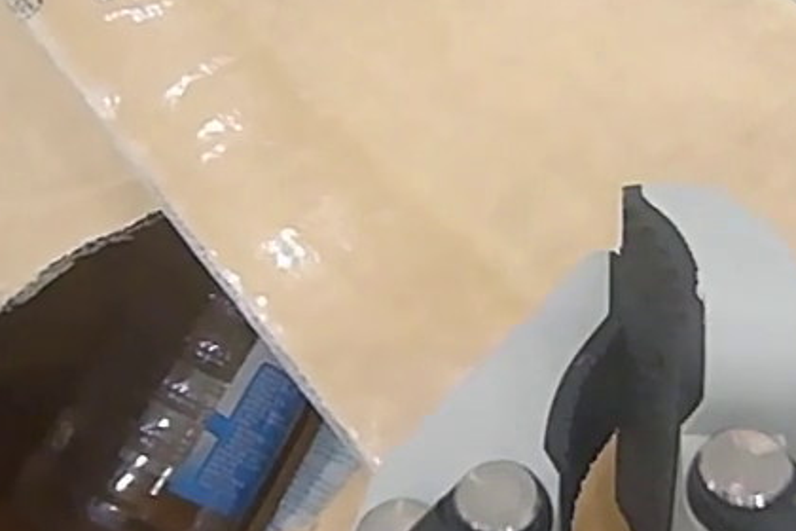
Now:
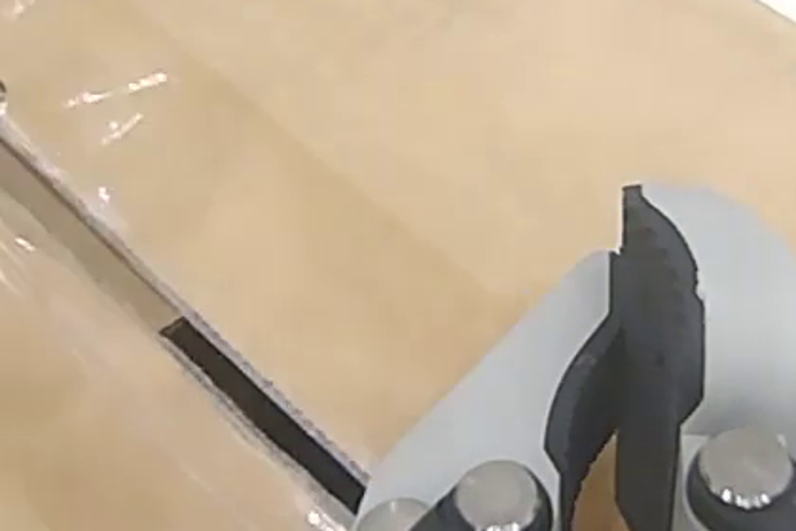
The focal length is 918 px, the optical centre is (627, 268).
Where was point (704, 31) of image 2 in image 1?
out of view
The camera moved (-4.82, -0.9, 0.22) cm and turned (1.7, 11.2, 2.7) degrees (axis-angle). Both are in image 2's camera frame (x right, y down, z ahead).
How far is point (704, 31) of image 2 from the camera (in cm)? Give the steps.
Match in image 1: out of view, so can't triangulate
Depth by eye ≈ 18.1 cm
